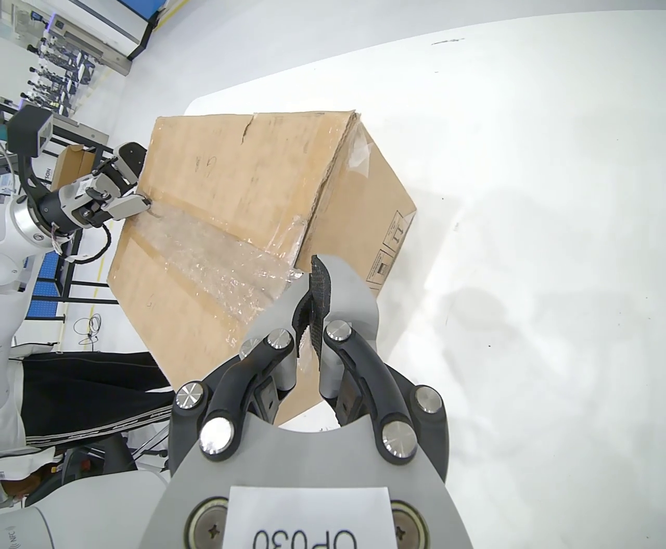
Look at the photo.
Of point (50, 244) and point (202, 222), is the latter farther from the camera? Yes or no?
no
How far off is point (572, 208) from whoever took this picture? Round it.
Somewhere near 0.19 m.
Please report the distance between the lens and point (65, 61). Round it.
2.96 m, roughly.
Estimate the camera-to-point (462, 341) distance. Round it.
0.23 m.
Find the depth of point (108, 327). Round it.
2.29 m or so.
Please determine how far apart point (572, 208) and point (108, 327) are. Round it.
Around 3.10 m, point to point.
